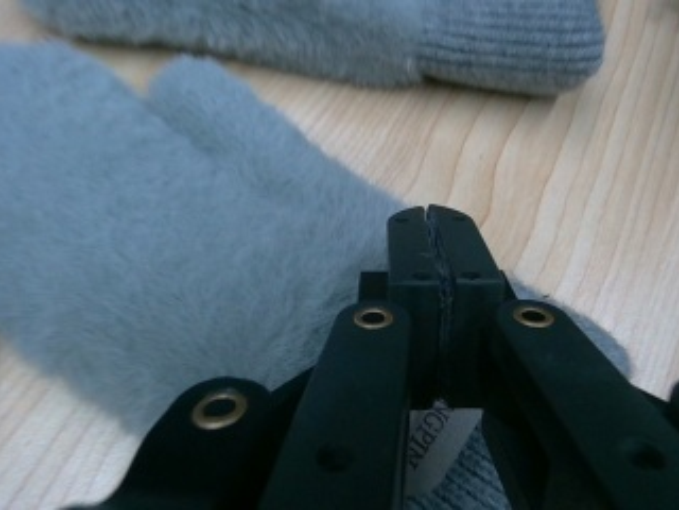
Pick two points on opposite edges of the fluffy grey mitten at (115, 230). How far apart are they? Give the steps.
Real size ≈ 10.8 cm
Edges: (27, 358), (225, 74)
Apparent size = sqrt((225 - 27)^2 + (358 - 74)^2) = 346 px
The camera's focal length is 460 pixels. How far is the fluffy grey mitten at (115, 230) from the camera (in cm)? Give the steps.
Distance = focal length * real size / apparent size = 460 * 10.8 / 346 = 14.4 cm
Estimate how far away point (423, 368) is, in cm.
8.6
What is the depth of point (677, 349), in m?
0.139
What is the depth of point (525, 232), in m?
0.154
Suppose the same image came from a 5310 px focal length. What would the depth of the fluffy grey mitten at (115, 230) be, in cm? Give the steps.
Distance = focal length * real size / apparent size = 5310 * 10.8 / 346 = 165.7 cm
